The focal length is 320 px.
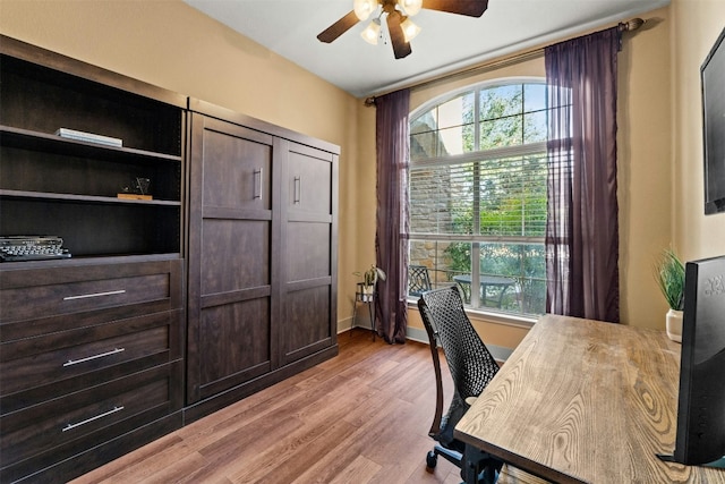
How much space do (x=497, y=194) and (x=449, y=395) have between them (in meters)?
1.91

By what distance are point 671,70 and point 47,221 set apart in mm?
4242

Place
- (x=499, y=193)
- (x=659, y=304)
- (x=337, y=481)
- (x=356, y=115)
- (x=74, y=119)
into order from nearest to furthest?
(x=337, y=481) → (x=74, y=119) → (x=659, y=304) → (x=499, y=193) → (x=356, y=115)

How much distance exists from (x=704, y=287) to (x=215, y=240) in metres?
2.31

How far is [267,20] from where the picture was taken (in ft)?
8.70

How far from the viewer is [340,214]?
398cm

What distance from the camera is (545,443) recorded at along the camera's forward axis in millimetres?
796

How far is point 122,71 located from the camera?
85.4 inches

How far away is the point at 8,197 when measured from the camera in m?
1.62

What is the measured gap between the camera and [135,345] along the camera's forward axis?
1.83m

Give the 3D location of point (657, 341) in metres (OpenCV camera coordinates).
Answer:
(1.49, 0.50, 1.63)

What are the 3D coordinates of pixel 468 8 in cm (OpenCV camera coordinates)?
(57, -126, 174)

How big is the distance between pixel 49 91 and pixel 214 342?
1.77m

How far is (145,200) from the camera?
190 cm

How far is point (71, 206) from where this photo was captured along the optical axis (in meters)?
1.94

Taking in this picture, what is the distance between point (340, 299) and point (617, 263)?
2.74m

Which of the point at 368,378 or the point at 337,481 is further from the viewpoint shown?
the point at 368,378

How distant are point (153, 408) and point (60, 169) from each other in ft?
4.96

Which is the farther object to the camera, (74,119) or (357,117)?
(357,117)

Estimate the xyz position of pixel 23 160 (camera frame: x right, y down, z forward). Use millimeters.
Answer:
(-1870, -450, 1780)

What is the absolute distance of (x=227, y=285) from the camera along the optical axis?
7.47 feet

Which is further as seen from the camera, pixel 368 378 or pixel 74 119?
pixel 368 378

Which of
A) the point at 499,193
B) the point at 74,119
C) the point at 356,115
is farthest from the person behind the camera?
the point at 356,115
